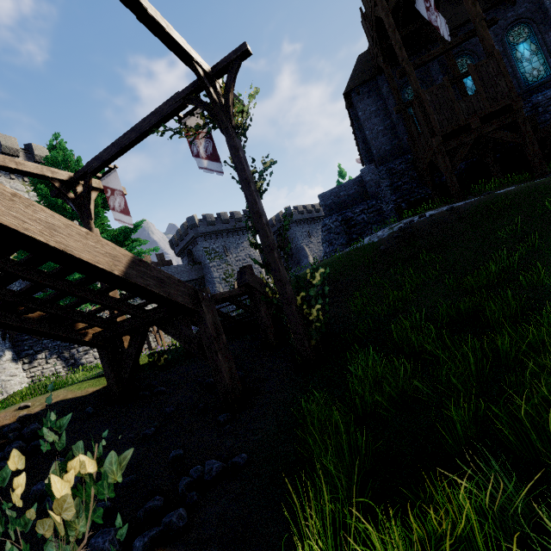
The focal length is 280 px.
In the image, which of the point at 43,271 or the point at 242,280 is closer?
the point at 43,271

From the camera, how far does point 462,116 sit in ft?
38.7

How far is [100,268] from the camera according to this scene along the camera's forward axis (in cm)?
405

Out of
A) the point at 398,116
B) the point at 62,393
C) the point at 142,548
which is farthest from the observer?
the point at 398,116

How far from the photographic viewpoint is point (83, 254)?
389 centimetres

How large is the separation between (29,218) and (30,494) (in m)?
3.98

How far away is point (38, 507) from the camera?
3783mm

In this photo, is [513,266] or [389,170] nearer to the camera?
[513,266]

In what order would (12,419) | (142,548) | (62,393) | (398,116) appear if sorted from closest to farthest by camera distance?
(142,548), (12,419), (62,393), (398,116)

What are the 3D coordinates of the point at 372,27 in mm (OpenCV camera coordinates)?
(5392, -13826, 15336)

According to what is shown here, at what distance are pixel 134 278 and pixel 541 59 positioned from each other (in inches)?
976

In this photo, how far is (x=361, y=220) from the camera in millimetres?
18766

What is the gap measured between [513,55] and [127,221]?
23.6m

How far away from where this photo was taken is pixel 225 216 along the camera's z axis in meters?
44.3

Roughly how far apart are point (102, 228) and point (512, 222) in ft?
50.2

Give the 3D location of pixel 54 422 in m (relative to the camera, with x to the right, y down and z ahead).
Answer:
(-0.96, 0.64, 1.19)

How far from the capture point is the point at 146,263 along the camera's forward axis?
4.84m

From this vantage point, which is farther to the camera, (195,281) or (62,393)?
(195,281)

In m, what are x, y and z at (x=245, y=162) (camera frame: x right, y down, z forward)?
(-0.74, -2.82, 6.86)

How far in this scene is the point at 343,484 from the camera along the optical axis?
9.04ft

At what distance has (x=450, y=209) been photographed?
32.4 feet

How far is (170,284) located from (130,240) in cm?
920

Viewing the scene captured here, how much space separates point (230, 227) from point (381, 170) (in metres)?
30.0
